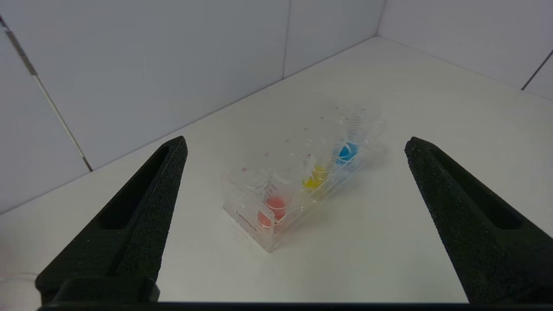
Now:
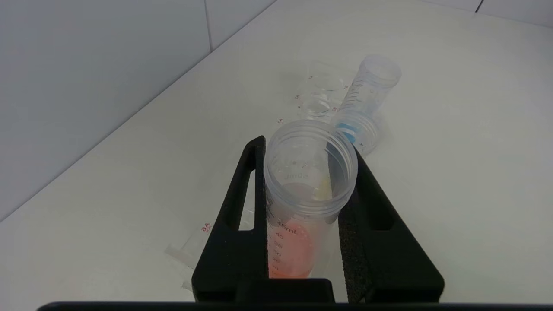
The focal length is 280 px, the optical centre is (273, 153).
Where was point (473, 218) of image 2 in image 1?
[430, 231]
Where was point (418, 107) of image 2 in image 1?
hidden
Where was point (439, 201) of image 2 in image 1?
[409, 214]
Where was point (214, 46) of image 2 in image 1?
[285, 76]
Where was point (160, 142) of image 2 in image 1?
[232, 128]
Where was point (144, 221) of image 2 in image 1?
[211, 169]
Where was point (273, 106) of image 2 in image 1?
[313, 123]
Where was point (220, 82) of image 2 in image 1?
[281, 99]
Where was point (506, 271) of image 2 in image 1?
[437, 268]
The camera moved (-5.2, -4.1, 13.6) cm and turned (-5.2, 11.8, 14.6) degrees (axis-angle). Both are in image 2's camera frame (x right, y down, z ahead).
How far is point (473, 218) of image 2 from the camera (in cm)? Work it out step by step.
In image 1: (430, 231)
Lens distortion: small
Corrected for the turn = (430, 231) rotated by (5.2, -11.8, -14.6) degrees = (370, 168)
Disparity in x = 370 - 473 = -103 px
Pixels from centre = 370 - 273 = 97 px
Depth = (focal length · move right - pixels from centre · move ahead) / disparity = (280 · (-5.2) - 97 · 13.6) / (-103) = (-1456 - 1319.2) / (-103) = -2775.2 / (-103) = 26.9 cm
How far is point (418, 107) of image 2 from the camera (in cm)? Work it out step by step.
In image 1: hidden, so can't triangulate
Depth ≈ 37.6 cm
